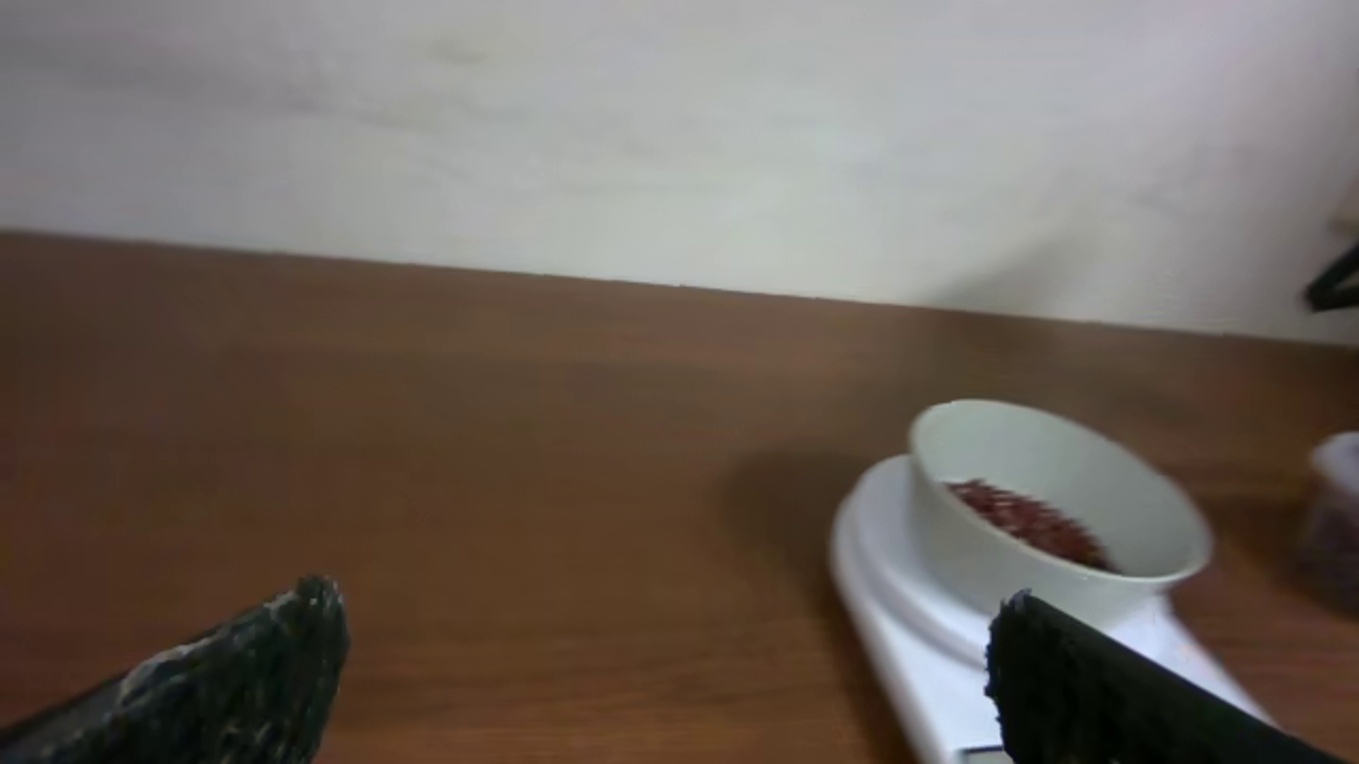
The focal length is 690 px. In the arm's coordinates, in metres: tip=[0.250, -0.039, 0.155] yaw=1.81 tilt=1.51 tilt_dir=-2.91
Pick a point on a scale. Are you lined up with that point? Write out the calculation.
Scale: at (892, 605)
Where the gripper would land if it went straight down: below the picture
Gap right in the picture ≈ 0.111 m
Gap up in the picture ≈ 0.146 m
Picture right, in the arm's axes = (cos(yaw), sin(yaw)) = (cos(1.81), sin(1.81)) = (-0.237, 0.972)
Picture up, in the arm's axes = (-sin(yaw), cos(yaw)) = (-0.972, -0.237)
Move = gap right × picture right + gap up × picture up = 0.111 × (-0.237, 0.972) + 0.146 × (-0.972, -0.237) = (-0.168, 0.073) m
Target = tip + move = (0.250, -0.039) + (-0.168, 0.073) = (0.082, 0.034) m
Distance to move = √((-0.168)² + 0.073²) = 0.183 m
Lined up (within 0.02 m)? 0.183 ≥ 0.02, so no
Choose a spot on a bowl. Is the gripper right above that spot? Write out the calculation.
Bowl: at (1056, 499)
Where the gripper would land if it went straight down: below the picture
Gap right in the picture ≈ 0.207 m
Gap up in the picture ≈ 0.208 m
Picture right, in the arm's axes = (cos(yaw), sin(yaw)) = (cos(1.81), sin(1.81)) = (-0.237, 0.972)
Picture up, in the arm's axes = (-sin(yaw), cos(yaw)) = (-0.972, -0.237)
Move = gap right × picture right + gap up × picture up = 0.207 × (-0.237, 0.972) + 0.208 × (-0.972, -0.237) = (-0.251, 0.152) m
Target = tip + move = (0.250, -0.039) + (-0.251, 0.152) = (-0.001, 0.113) m
Distance to move = √((-0.251)² + 0.152²) = 0.293 m
Lined up (within 0.02 m)? 0.293 ≥ 0.02, so no
